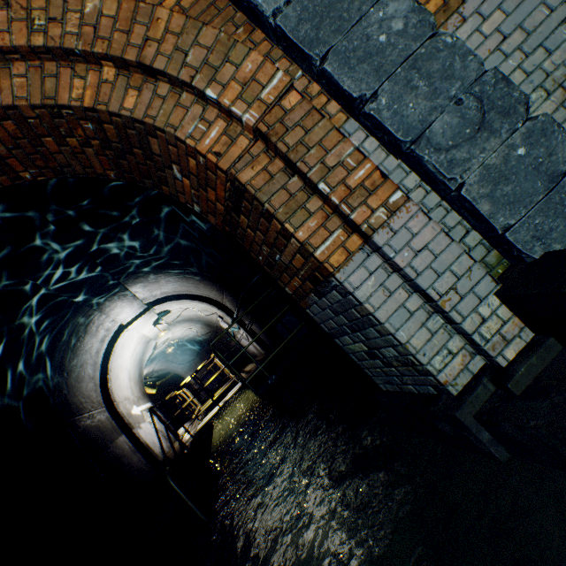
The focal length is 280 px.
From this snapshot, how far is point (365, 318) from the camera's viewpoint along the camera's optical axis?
6.49 feet

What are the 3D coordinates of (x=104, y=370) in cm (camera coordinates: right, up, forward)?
(-513, -251, 815)

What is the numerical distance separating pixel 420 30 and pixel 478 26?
1.64 feet

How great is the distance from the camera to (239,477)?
5512 mm

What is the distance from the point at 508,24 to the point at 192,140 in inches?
86.5

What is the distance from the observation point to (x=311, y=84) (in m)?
1.95

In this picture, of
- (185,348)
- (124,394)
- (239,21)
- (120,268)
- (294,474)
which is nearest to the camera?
(239,21)

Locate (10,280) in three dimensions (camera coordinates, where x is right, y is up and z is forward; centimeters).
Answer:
(-398, 3, 413)

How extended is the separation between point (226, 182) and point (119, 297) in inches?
245

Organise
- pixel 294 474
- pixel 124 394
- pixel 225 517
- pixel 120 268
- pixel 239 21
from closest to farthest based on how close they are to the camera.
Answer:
1. pixel 239 21
2. pixel 294 474
3. pixel 225 517
4. pixel 120 268
5. pixel 124 394

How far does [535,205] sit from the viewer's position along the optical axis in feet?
5.41

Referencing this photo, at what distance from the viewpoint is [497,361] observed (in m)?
1.69

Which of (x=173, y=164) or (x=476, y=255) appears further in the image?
(x=173, y=164)

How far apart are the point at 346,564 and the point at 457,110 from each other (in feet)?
10.8

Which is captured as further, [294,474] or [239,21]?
[294,474]

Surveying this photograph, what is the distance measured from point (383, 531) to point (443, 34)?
136 inches

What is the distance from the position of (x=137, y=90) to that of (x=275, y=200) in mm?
1210

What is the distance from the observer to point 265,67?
70.9 inches

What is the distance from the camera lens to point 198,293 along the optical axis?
30.0 feet

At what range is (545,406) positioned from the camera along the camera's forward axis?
4.57ft

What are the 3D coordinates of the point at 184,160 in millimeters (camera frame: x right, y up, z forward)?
(-742, 922, 2131)

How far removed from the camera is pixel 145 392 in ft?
40.9

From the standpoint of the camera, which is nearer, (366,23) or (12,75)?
(366,23)
